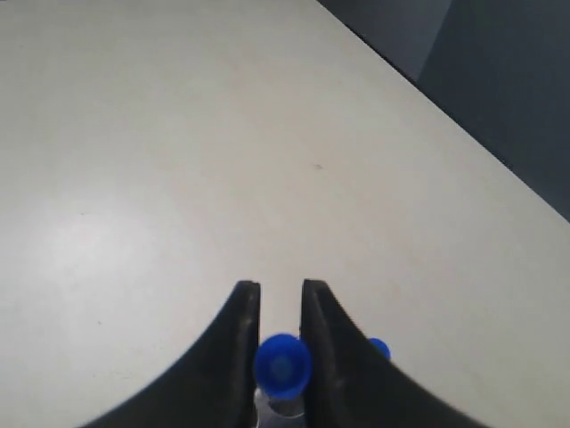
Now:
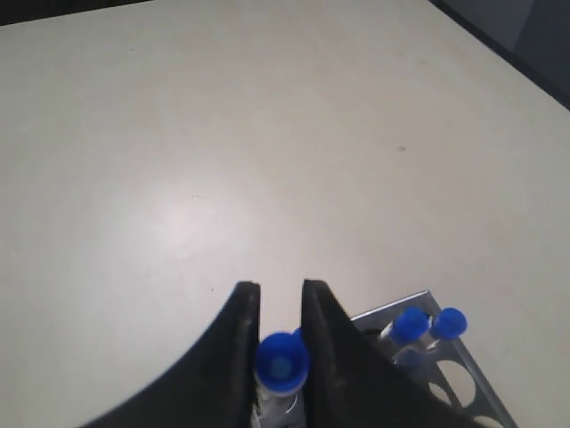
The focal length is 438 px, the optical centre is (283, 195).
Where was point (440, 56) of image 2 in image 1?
[353, 76]
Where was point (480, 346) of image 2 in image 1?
hidden
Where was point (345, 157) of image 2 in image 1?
[260, 172]
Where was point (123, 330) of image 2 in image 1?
out of view
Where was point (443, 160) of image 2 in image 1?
[358, 177]
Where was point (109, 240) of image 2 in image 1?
out of view
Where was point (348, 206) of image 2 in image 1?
[263, 224]
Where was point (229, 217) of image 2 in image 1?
[127, 236]
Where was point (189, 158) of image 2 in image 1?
[81, 169]
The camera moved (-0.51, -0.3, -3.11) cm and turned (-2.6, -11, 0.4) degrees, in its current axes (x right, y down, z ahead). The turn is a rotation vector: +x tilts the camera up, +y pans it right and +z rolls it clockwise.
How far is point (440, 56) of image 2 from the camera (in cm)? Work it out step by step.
Same point in image 1: (353, 76)
Lens distortion: small
Without the rotation = (353, 76) rotated by (2.6, 11, -0.4) degrees = (444, 47)
Disparity in y = 47 - 56 = -9 px, too small to triangulate
Depth ≈ 55.8 cm
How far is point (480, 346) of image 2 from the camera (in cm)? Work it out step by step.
Same point in image 1: hidden, so can't triangulate
Depth ≈ 30.9 cm
